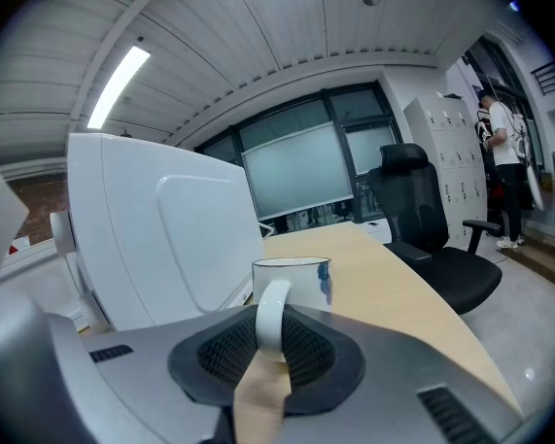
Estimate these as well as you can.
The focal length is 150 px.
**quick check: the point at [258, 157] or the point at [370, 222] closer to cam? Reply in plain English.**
The point at [370, 222], by the look of it.

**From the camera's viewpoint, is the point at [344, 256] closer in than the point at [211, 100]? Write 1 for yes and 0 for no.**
1

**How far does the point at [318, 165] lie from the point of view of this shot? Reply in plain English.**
Approximately 7.6 feet.

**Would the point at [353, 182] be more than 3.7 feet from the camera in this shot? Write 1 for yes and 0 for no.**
1

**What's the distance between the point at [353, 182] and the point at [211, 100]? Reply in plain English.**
approx 8.7 feet

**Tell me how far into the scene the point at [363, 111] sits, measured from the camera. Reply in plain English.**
Depth: 6.5 feet.

